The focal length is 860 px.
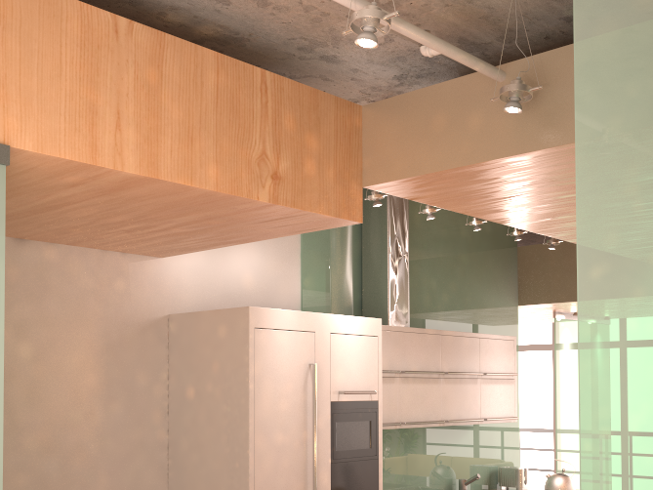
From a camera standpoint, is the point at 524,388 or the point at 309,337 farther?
the point at 524,388

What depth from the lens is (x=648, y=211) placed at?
222 cm

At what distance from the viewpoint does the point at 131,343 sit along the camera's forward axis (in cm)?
500

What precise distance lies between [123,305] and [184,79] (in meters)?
1.91

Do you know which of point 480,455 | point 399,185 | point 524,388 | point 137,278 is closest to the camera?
point 399,185

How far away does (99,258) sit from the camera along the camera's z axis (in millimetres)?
4916

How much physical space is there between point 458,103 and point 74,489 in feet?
9.37

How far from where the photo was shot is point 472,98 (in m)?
3.89

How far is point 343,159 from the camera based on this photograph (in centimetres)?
416

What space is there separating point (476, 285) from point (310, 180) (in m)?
4.19

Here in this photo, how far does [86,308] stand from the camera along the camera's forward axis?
481cm

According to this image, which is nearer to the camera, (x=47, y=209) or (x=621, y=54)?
(x=621, y=54)

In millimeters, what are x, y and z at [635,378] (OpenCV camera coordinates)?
(779, 336, 2174)

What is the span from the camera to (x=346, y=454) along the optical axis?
522 centimetres

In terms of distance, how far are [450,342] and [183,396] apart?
99.0 inches

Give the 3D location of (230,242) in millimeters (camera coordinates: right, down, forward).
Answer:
(-523, -12, 4737)

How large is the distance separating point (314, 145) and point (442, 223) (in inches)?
145

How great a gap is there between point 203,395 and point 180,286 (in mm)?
757

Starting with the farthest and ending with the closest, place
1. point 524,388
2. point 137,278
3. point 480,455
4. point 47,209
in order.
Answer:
point 524,388, point 480,455, point 137,278, point 47,209

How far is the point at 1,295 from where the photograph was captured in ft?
9.11

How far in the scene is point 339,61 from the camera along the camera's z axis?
431 centimetres

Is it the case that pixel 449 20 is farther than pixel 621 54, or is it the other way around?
pixel 449 20

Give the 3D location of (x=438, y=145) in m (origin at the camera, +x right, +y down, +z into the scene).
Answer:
(0.50, -0.44, 3.98)
